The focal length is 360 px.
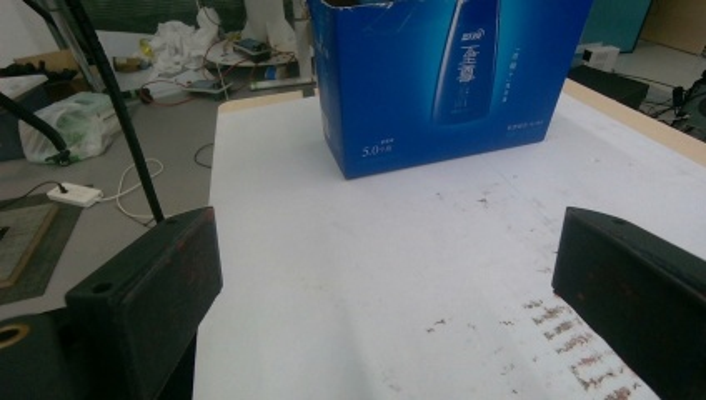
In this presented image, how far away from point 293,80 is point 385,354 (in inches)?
100.85

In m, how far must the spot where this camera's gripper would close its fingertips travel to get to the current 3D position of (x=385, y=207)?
0.24

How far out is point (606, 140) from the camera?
424mm

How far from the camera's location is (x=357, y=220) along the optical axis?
343 mm

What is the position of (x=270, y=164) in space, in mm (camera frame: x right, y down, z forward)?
(-99, -43, 438)

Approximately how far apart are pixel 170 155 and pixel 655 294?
235.2cm

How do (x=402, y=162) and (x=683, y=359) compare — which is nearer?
(x=683, y=359)

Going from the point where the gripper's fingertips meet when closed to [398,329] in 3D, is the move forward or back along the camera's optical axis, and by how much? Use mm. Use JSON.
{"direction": "forward", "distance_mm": 138}

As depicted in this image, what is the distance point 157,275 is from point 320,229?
0.900 feet

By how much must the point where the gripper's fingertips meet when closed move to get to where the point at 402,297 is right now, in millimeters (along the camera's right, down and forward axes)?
(28, 66, 159)

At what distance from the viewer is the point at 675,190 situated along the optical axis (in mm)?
349

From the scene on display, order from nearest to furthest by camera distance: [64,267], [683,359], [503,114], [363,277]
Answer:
[683,359] < [363,277] < [503,114] < [64,267]

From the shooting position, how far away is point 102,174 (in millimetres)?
2104

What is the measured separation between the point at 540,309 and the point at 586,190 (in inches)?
6.69

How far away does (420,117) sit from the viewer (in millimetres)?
377

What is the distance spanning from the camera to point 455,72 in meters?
0.36

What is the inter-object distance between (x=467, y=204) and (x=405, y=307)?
13.3 centimetres

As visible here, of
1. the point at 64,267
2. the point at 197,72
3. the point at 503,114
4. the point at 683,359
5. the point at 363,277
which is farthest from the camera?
the point at 197,72

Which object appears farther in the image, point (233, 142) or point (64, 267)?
point (64, 267)

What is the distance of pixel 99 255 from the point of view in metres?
1.55

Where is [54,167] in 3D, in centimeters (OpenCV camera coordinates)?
(-185.2, -20.0, 222.8)

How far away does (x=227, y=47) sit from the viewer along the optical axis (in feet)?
9.23

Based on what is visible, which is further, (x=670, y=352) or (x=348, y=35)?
(x=348, y=35)

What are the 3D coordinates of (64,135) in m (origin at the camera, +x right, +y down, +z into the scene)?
(-1.864, -0.413, 2.321)

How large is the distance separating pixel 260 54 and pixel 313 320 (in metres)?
2.80

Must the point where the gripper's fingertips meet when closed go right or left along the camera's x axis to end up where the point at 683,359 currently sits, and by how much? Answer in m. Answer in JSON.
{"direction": "right", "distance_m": 0.048}

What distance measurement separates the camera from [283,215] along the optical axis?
1.181 feet
